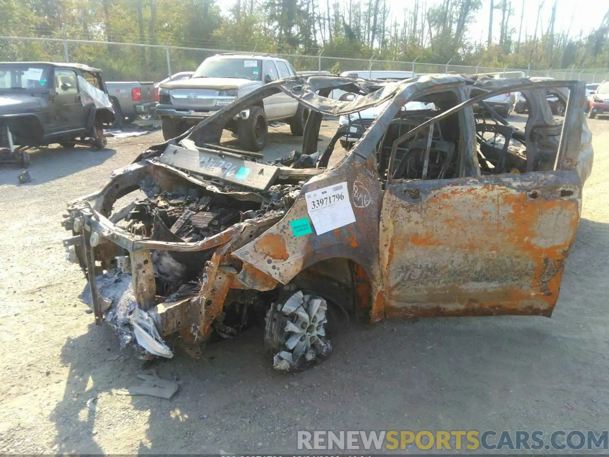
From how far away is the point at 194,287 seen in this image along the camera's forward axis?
9.66 feet

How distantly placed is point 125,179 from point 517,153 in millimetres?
4156

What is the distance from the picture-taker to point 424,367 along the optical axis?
10.6 ft

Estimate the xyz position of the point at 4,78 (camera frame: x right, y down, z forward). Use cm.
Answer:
(-608, -304, 939)

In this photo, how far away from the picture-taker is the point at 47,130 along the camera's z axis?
9368mm

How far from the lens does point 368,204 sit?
300 cm

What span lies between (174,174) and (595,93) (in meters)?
21.8

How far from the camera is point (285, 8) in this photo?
3513cm

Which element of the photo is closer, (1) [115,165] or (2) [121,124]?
(1) [115,165]

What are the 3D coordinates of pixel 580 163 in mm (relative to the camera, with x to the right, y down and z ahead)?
(2974, -701, 4971)

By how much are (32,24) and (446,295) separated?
88.8 ft

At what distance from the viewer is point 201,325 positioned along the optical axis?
2715 mm

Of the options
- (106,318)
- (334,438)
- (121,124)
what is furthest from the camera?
(121,124)

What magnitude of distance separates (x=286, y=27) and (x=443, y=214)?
3584 centimetres

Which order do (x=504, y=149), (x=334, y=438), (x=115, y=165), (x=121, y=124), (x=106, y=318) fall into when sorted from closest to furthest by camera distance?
(x=334, y=438), (x=106, y=318), (x=504, y=149), (x=115, y=165), (x=121, y=124)

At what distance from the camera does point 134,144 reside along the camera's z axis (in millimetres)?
11764

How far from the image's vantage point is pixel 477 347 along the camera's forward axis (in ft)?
11.4

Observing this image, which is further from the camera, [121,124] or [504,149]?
[121,124]

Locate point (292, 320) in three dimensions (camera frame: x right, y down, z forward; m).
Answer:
(-0.08, 0.60, 3.05)

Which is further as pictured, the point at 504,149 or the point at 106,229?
the point at 504,149

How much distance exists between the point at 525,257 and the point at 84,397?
3.08 m

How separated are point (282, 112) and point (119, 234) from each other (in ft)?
29.6

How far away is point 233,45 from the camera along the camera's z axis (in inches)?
1096
